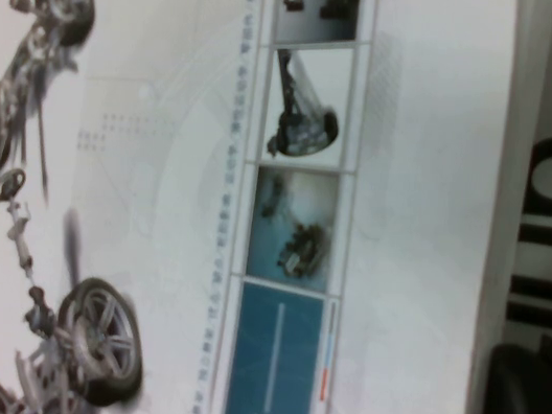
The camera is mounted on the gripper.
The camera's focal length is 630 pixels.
[request] Estimate the camera's range to the spot at pixel (179, 228).
[reply] About 137 millimeters
[request] What's the z-distance of the spot at pixel (200, 262) from the camera?
[reply] About 133 millimeters
[request] What's the straight distance from the spot at pixel (296, 322) over to the spot at pixel (515, 3)?
[reply] About 66 millimeters
[request] How far back from the lens is the spot at pixel (390, 370)?
[reply] About 108 millimeters
[request] Between the spot at pixel (545, 109) and the spot at pixel (515, 3), which is at greater depth?
[reply] The spot at pixel (545, 109)
[request] Estimate the distance between the camera and the spot at pixel (325, 223).
[reply] About 116 millimeters
[request] How far does the camera sit from the spot at pixel (296, 322)?
[reply] About 119 millimeters
